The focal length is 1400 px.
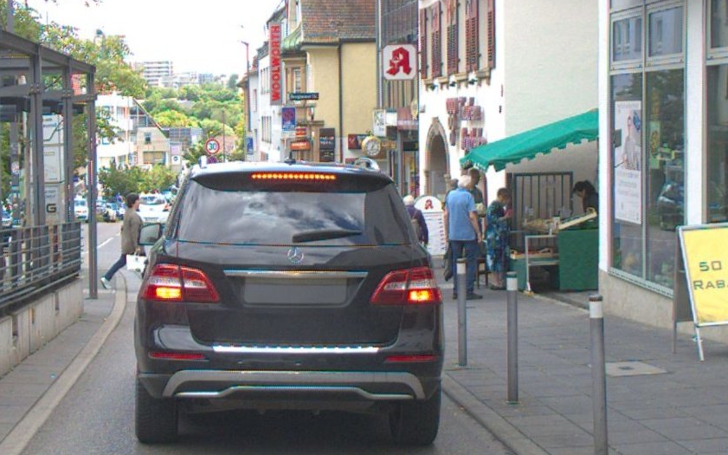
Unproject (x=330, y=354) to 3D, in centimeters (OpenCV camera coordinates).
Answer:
(-19, 69, 800)

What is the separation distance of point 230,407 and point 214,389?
37 cm

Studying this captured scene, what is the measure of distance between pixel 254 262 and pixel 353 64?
5148 cm

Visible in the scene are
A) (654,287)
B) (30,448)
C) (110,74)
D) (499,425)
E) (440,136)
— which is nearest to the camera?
(30,448)

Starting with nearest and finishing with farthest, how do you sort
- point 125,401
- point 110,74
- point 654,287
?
point 125,401
point 654,287
point 110,74

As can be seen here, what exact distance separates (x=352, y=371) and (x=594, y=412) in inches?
99.2

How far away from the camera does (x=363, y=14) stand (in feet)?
196

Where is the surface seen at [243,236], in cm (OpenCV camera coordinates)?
(-70, 5, 807)

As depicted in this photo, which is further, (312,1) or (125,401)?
(312,1)

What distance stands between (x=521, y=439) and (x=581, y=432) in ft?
1.31

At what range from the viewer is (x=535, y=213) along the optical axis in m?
23.3

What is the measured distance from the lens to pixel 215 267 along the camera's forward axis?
26.4ft

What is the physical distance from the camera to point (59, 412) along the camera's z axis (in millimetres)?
9980

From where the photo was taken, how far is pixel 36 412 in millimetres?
9903

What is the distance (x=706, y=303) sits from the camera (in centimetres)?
1271

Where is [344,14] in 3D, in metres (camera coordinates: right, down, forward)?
(-0.86, -8.65, 59.67)

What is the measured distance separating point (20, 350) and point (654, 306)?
7.38 meters

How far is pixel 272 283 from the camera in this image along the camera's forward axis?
8072 millimetres

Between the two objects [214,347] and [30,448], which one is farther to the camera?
[30,448]

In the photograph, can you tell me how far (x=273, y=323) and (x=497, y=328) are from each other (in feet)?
27.9

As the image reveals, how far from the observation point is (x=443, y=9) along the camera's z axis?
29577 millimetres

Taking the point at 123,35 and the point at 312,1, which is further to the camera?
the point at 312,1

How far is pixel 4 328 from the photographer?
11.5m
